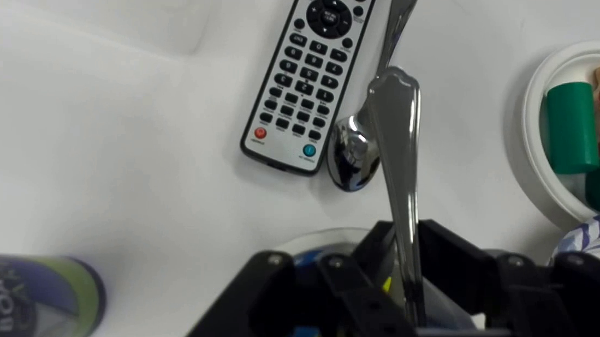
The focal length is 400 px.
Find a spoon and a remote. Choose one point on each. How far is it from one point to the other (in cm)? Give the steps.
Spoon: at (351, 148), depth ≈ 24.3 cm
Remote: at (303, 88), depth ≈ 24.7 cm
Offset in the image plane ≈ 4.8 cm
Depth offset = 24.7 − 24.3 = 0.4 cm
Straight-line distance = √(offset in the image plane² + depth offset²) = √(4.8² + 0.4²) = 4.8 cm
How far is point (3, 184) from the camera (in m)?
0.227
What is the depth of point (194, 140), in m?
0.251
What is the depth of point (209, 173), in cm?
24.9
